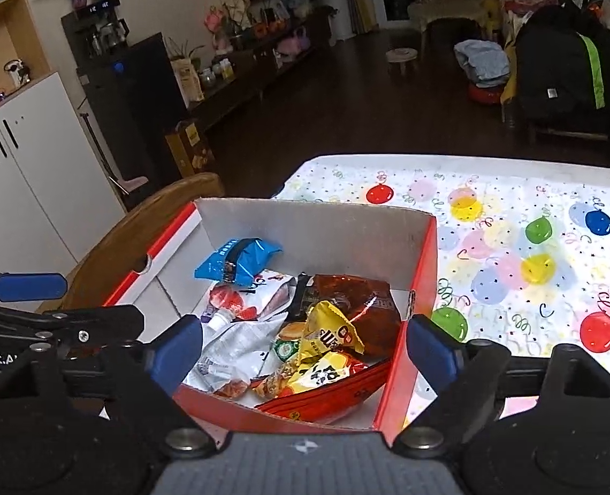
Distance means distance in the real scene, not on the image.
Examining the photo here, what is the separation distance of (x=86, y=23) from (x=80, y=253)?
4.338 ft

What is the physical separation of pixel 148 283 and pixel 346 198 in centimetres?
31.0

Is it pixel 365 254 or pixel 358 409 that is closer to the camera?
pixel 358 409

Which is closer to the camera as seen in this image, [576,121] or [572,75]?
[572,75]

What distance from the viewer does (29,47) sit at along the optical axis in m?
1.481

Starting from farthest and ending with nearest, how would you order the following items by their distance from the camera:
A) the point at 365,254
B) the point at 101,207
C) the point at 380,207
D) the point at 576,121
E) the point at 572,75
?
the point at 101,207 → the point at 576,121 → the point at 572,75 → the point at 365,254 → the point at 380,207

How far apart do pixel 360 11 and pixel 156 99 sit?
321.7cm

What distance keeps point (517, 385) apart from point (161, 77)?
2.424m

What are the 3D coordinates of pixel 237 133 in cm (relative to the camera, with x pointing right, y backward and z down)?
(-48.1, -273.7, -80.2)

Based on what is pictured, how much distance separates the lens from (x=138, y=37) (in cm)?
221.8

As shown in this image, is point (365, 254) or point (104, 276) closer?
point (365, 254)

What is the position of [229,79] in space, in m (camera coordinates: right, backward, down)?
(-0.556, -2.716, -1.221)

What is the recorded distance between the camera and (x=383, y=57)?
133.16 inches

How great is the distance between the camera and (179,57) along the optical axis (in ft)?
8.086

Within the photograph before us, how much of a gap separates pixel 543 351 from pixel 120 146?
2.387 metres

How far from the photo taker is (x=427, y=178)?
569 mm

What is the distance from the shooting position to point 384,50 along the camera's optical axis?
358.9cm

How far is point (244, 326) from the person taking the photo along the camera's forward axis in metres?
0.389

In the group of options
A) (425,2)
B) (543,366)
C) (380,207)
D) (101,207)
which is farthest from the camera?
(425,2)

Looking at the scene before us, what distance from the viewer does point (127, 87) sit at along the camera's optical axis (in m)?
1.902

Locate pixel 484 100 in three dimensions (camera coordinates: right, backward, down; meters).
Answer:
(1.117, -2.189, -0.898)

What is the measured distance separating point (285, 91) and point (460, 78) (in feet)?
4.731

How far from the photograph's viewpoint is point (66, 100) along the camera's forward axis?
5.220ft
